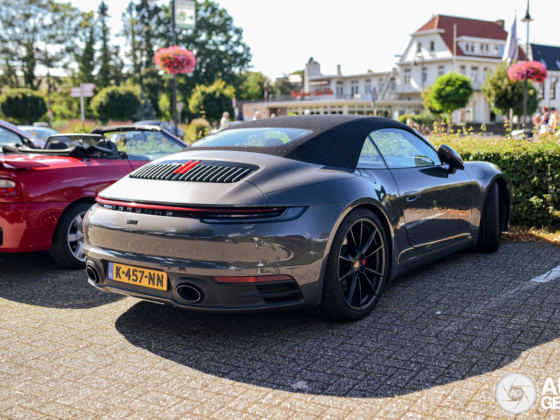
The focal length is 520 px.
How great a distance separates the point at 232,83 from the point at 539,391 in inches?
3094

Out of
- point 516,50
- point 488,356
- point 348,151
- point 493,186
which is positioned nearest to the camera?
point 488,356

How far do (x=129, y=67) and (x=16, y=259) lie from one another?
73.2 meters

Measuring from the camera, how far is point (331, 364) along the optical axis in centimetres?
286

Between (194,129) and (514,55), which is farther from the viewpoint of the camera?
(194,129)

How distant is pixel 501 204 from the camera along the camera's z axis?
5779mm

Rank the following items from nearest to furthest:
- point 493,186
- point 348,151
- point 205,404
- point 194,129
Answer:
1. point 205,404
2. point 348,151
3. point 493,186
4. point 194,129

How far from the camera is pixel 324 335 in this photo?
129 inches

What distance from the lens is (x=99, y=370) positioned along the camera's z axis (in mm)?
2865

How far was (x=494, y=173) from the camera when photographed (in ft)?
17.6

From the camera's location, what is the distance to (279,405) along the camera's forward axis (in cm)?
243

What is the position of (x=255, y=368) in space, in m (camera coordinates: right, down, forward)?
(-0.13, 0.87, 2.84)

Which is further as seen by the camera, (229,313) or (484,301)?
(484,301)

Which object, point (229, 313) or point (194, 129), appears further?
point (194, 129)

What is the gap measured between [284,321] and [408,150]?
1943mm

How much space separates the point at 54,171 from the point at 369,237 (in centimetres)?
304

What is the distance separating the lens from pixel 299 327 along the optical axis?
3.44 metres

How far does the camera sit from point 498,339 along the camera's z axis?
314 cm

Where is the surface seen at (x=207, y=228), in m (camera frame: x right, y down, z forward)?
(-0.40, 0.10, 2.89)

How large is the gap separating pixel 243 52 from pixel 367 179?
262 feet

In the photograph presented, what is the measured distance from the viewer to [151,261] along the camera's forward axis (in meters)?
3.04

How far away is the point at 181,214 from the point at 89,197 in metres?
2.46

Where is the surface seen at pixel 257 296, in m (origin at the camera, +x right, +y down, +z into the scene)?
(-0.13, 0.49, 2.95)
